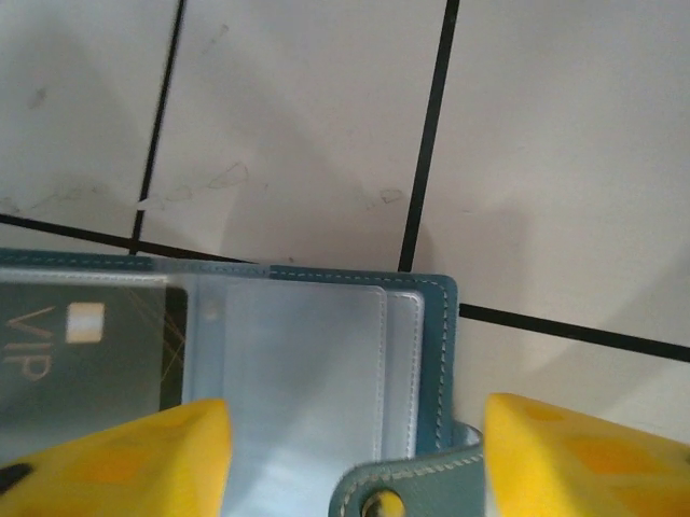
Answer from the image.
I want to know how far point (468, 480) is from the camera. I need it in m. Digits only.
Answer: 0.108
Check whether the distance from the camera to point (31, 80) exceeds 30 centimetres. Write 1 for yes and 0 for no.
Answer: 0
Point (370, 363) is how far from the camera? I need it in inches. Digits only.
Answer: 4.9
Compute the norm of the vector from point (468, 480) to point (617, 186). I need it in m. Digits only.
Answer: 0.087
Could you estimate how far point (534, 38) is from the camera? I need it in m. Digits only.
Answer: 0.121
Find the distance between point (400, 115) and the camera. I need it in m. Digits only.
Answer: 0.131
